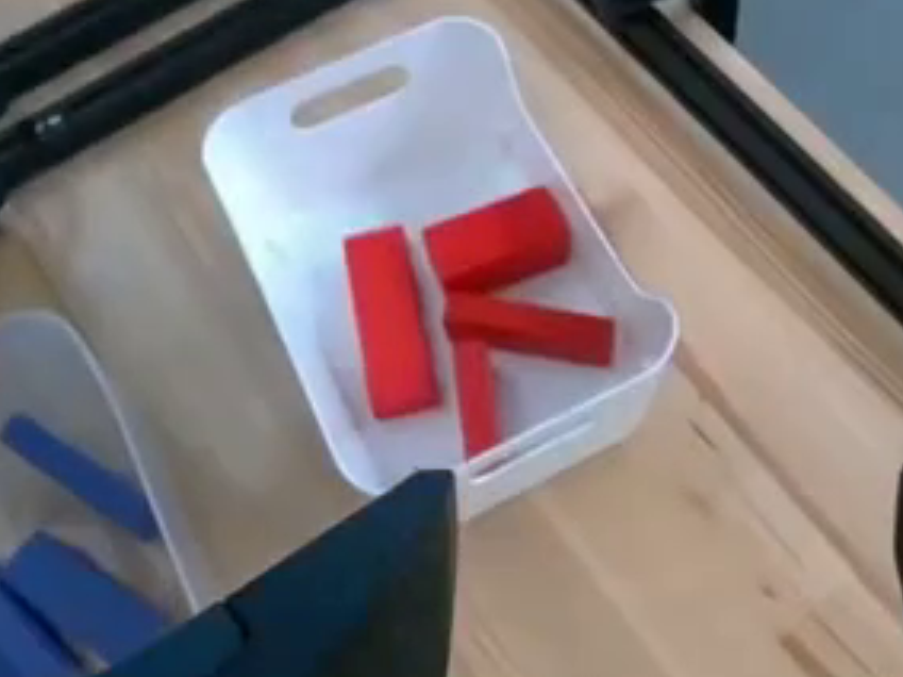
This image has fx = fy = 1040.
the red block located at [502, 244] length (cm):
6.1
